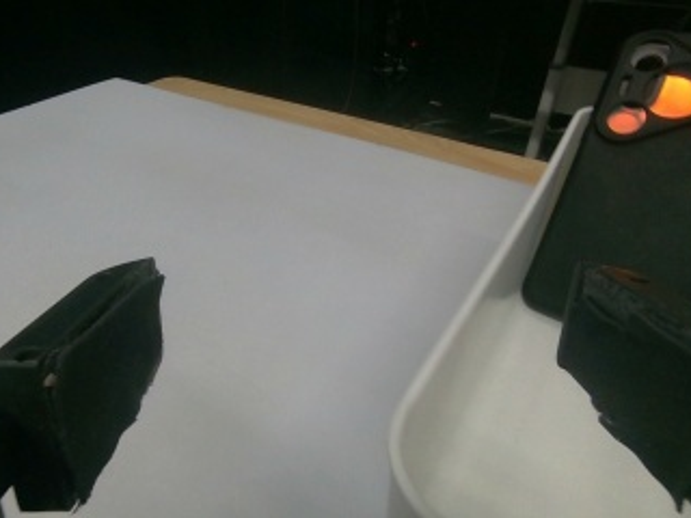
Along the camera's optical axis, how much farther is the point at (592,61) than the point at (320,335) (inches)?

The depth offset of the point at (592,61) relative to the point at (320,335) is 49 in.

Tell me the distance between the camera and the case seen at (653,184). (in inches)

The scene depth at the case seen at (653,184) is 10 in.

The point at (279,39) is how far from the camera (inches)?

The z-distance from the camera to the point at (279,39) is 58 in.

